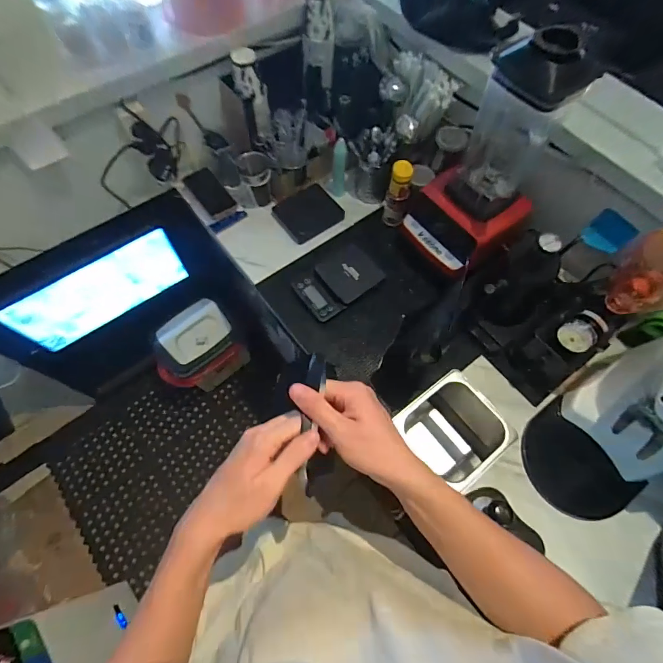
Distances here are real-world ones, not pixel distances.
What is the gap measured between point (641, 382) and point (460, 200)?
46.2cm

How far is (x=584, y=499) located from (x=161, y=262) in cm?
119.7

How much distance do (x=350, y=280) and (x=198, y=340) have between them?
628mm

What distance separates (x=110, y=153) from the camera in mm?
814

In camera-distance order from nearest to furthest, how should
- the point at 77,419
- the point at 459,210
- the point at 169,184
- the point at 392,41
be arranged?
the point at 459,210
the point at 392,41
the point at 169,184
the point at 77,419

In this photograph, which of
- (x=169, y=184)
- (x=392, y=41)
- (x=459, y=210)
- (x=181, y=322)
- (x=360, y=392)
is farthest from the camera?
(x=181, y=322)

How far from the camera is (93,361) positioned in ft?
4.920

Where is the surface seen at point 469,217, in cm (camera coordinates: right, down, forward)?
(27.6, -22.7, 76.4)

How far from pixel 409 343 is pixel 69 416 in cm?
141.3

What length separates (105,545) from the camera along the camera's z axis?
52.61 inches

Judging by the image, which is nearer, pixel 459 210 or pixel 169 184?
pixel 459 210

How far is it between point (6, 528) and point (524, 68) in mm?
1841

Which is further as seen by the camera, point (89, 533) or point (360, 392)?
point (89, 533)

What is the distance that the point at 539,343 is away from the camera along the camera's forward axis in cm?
76.6

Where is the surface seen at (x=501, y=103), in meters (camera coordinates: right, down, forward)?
(0.269, -0.362, 0.606)

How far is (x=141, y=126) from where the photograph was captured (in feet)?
2.614

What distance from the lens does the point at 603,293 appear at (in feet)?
2.163

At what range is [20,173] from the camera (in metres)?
0.759

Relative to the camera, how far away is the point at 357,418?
0.381 m

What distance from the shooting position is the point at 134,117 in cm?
77.6

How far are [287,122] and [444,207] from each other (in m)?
0.407

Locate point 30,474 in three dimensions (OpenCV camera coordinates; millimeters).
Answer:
(-1101, 522, 1397)
